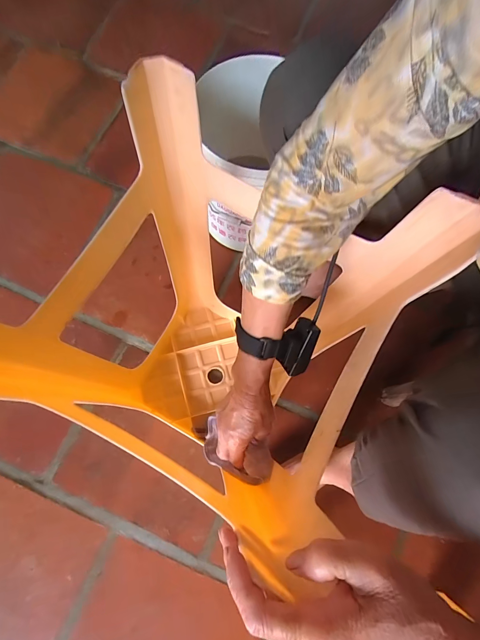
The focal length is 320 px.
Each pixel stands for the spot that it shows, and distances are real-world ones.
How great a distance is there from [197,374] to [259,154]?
1.889 feet

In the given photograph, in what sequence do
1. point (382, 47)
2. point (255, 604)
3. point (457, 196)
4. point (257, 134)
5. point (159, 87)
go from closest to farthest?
point (255, 604)
point (382, 47)
point (457, 196)
point (159, 87)
point (257, 134)

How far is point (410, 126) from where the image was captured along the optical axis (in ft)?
0.706

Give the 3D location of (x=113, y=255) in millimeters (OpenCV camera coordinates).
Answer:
(-160, -75, 397)

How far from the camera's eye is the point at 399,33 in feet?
0.650

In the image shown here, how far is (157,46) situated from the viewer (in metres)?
1.419

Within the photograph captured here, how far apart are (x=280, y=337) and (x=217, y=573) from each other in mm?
502

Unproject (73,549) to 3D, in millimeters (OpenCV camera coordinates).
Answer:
(-315, 436, 527)

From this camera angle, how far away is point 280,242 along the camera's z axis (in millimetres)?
310

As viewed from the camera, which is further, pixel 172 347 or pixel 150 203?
pixel 172 347

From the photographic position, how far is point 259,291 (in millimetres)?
340

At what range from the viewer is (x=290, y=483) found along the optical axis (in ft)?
1.078

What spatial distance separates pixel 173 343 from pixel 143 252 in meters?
0.241

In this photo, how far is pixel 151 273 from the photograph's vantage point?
0.786m

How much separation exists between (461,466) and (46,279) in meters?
0.828

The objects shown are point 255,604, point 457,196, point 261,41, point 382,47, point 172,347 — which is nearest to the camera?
point 255,604

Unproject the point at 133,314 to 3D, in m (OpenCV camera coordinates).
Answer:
(-0.252, -0.004, 0.727)

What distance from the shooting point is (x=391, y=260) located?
38.3 cm

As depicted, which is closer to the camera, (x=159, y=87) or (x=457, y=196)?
(x=457, y=196)

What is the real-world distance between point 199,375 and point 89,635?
0.503m

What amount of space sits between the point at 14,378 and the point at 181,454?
37.7 cm

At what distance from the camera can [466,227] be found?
0.314 metres

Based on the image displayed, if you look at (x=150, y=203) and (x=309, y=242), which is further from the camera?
(x=150, y=203)
